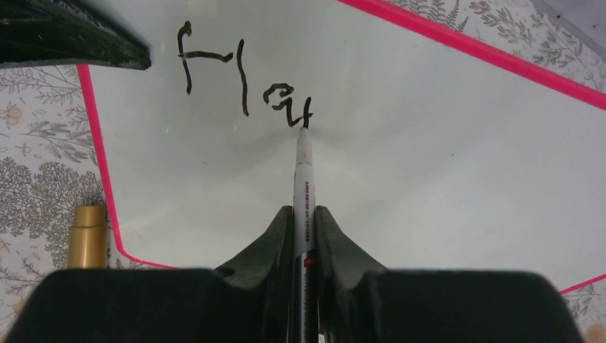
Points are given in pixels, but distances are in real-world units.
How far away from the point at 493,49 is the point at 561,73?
416 mm

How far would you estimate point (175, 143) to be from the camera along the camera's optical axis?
19.0 centimetres

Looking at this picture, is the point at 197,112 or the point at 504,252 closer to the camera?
the point at 197,112

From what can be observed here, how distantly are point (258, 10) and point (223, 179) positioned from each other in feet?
0.377

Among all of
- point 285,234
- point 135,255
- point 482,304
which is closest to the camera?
point 482,304

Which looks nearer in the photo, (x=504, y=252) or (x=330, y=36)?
(x=330, y=36)

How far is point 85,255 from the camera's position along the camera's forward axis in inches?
11.76

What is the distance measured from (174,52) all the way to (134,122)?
0.186 feet

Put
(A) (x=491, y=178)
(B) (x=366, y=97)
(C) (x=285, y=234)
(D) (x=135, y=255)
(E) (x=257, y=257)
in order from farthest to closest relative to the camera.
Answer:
(D) (x=135, y=255) > (A) (x=491, y=178) > (B) (x=366, y=97) > (C) (x=285, y=234) > (E) (x=257, y=257)

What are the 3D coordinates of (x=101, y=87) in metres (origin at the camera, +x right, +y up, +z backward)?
(-0.105, 0.044, -0.164)

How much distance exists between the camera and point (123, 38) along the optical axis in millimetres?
136

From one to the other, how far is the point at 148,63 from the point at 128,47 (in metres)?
0.011

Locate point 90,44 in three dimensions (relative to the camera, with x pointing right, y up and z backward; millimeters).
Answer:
(-91, 55, -136)

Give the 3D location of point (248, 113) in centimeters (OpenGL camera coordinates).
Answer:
(-2.9, 3.1, -17.0)

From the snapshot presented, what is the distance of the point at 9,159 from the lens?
30.8 centimetres

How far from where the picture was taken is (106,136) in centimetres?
19.0

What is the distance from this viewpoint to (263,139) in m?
0.183

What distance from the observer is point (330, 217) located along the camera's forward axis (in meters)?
0.124

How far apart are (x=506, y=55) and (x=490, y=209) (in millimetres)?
116

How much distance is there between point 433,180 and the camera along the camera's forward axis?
198 mm

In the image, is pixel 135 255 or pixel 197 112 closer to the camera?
pixel 197 112

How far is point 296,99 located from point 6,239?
1.117 feet

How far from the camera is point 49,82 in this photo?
31.3 centimetres
